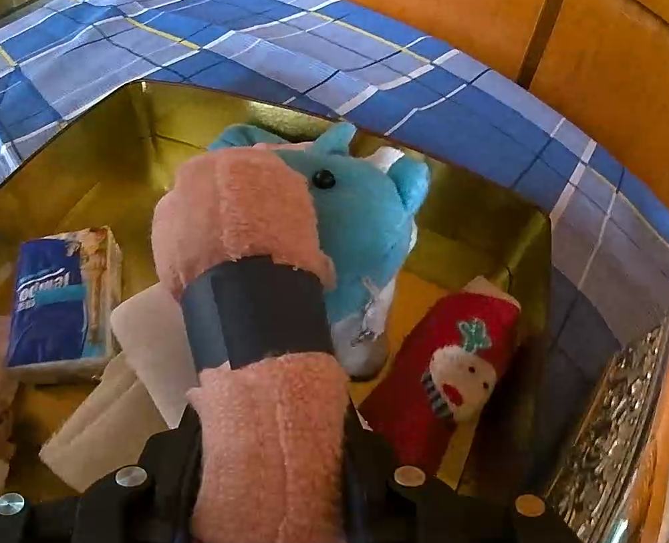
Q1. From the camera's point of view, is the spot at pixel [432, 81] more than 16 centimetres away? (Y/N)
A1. Y

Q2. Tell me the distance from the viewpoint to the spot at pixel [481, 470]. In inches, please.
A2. Around 6.0 inches.

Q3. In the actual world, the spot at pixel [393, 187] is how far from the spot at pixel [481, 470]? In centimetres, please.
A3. Somewhere around 12.1 centimetres.

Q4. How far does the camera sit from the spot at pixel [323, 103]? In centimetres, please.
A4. Depth: 30.7 centimetres.

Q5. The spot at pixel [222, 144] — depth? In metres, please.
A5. The camera is 0.222 metres from the spot at pixel [222, 144].

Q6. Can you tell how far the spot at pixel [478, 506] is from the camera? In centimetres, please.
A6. About 7.4 centimetres from the camera.

